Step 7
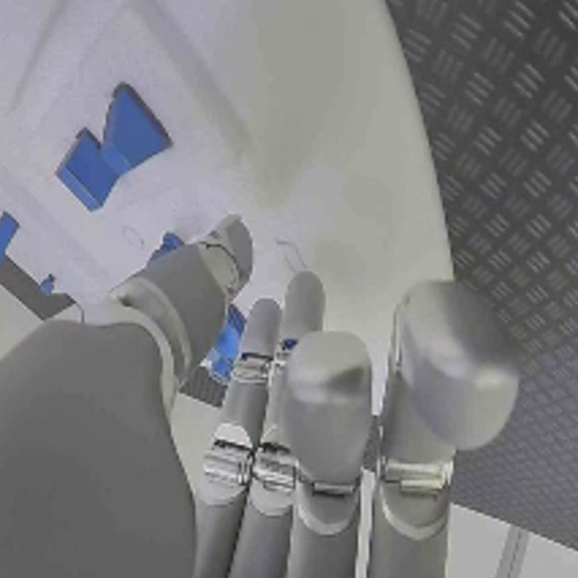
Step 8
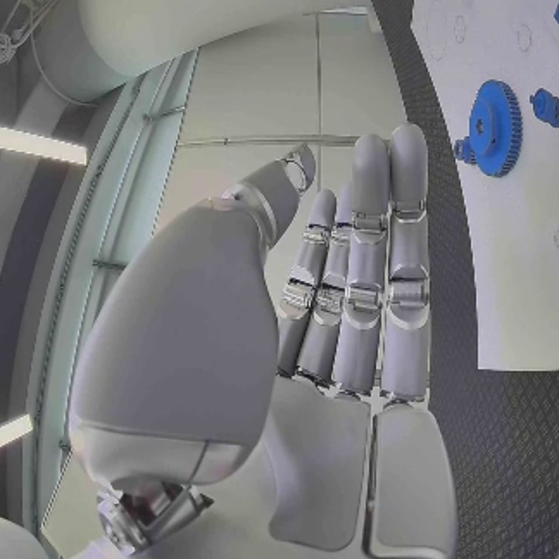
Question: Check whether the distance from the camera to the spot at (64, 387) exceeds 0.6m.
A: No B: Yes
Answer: B: Yes

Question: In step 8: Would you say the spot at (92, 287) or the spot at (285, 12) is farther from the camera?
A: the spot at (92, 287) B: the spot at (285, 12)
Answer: A: the spot at (92, 287)

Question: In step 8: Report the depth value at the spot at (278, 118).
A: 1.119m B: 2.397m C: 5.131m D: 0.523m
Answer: A: 1.119m

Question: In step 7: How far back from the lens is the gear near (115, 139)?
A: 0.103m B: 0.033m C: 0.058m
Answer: A: 0.103m

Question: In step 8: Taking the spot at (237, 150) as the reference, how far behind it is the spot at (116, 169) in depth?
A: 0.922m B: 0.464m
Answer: B: 0.464m

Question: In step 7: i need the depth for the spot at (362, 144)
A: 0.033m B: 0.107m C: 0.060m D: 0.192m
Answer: B: 0.107m

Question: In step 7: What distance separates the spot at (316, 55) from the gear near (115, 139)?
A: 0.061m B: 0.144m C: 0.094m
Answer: A: 0.061m

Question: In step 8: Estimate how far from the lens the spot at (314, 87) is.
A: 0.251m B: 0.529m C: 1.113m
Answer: C: 1.113m

